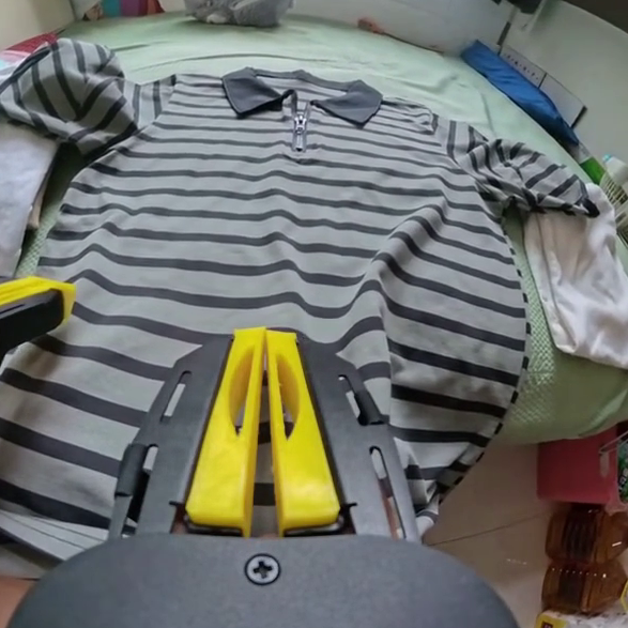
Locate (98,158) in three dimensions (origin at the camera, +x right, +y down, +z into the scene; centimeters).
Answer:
(-24.6, -19.3, 27.0)

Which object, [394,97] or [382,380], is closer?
[382,380]

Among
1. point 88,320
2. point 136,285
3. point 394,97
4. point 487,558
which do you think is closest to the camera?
point 88,320

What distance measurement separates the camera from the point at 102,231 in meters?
0.245

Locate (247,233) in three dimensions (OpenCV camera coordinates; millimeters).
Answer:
(-61, -77, 274)

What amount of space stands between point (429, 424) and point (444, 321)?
3.51 inches

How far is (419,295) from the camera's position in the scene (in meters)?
0.255

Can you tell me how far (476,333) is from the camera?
25.5cm

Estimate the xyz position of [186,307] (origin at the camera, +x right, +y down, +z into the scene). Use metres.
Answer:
(-0.104, -0.007, 0.230)

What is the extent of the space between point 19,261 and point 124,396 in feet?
0.711

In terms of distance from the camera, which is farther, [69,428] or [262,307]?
[262,307]

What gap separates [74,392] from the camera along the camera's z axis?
160mm

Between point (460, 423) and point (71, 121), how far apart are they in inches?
21.37

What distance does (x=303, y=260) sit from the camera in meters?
0.264

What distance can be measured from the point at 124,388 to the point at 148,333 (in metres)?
0.049

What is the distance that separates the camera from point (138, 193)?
0.278 m

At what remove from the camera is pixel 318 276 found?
0.259 m

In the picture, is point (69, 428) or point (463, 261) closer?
point (69, 428)

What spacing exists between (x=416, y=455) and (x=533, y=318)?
0.204 metres

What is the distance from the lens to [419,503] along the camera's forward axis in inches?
8.00

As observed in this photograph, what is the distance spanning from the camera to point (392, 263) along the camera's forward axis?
0.258 m

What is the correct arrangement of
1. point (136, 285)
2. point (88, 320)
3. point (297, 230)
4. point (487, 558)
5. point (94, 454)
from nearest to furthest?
point (94, 454) < point (88, 320) < point (136, 285) < point (297, 230) < point (487, 558)

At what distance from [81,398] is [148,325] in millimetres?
77
